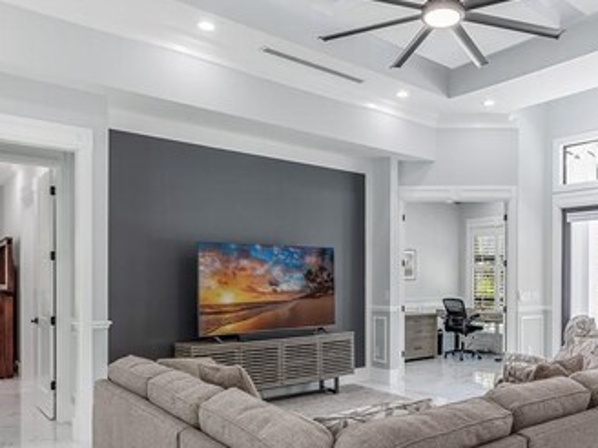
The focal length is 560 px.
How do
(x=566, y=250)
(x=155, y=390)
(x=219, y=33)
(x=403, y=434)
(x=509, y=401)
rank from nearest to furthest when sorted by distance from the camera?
(x=403, y=434)
(x=509, y=401)
(x=155, y=390)
(x=219, y=33)
(x=566, y=250)

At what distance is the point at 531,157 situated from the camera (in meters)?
6.60

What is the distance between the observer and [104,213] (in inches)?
190

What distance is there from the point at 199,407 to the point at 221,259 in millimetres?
3434

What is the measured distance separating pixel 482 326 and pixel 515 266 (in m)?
2.34

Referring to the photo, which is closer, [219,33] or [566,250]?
[219,33]

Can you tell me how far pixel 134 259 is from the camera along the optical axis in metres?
5.42

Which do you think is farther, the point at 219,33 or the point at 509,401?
the point at 219,33

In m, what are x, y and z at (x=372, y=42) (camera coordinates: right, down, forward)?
(0.70, -1.64, 5.17)

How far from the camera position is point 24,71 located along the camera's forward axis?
4.40m

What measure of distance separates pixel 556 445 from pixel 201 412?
1367 millimetres

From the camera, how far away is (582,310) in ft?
21.3

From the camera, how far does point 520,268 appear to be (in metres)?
6.36

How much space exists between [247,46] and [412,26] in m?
1.44

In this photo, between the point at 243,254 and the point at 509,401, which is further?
the point at 243,254

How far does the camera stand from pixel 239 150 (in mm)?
6043

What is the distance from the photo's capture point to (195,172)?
5784 millimetres

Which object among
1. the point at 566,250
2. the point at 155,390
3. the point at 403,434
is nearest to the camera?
the point at 403,434

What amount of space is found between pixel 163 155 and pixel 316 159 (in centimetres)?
174

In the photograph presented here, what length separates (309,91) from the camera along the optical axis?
18.2 feet

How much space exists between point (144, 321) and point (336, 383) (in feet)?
6.97

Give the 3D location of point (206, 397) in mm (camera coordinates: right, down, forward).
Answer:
(-348, 688, 2223)

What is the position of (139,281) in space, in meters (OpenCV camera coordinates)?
(-1.43, 0.55, 5.43)
